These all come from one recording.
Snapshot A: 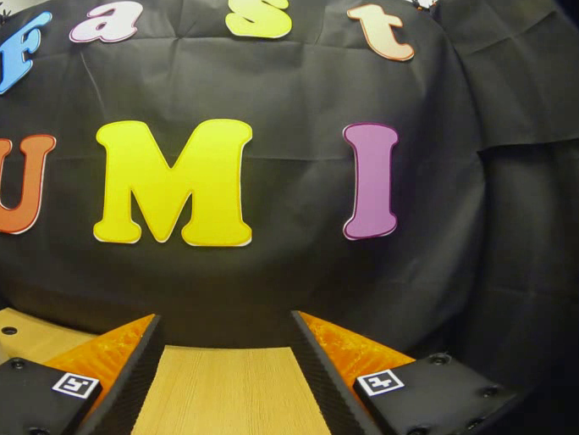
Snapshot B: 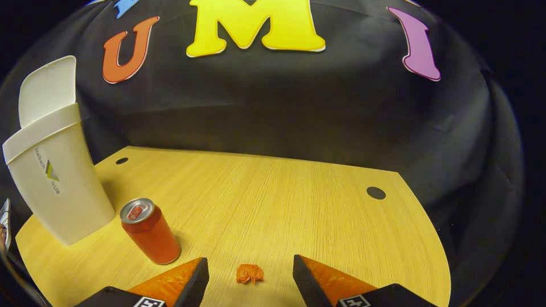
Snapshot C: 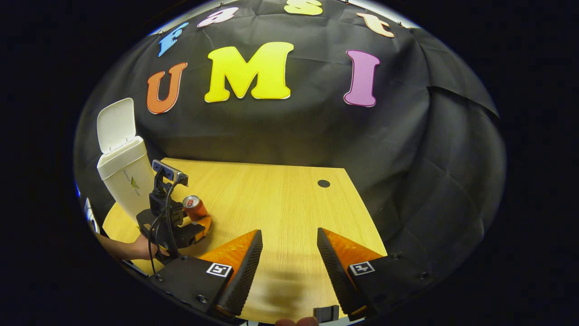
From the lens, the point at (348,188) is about fifty-seven centimetres away.
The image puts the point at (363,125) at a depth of fifty-three centimetres.
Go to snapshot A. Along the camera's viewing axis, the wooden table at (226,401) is forty-two centimetres out.
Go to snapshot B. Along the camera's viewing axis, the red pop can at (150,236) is sixteen centimetres out.
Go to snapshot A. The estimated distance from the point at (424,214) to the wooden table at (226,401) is sixty-seven centimetres.
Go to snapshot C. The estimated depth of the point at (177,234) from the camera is eighteen centimetres.
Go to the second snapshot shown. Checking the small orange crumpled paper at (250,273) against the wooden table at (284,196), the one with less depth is the small orange crumpled paper.
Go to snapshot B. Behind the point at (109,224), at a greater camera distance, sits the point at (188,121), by twenty-seven centimetres.
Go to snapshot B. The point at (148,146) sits fifty-nine centimetres from the camera.
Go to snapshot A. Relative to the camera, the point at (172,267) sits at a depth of fifty-two centimetres.
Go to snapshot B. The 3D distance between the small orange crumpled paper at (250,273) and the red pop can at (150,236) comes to fourteen centimetres.
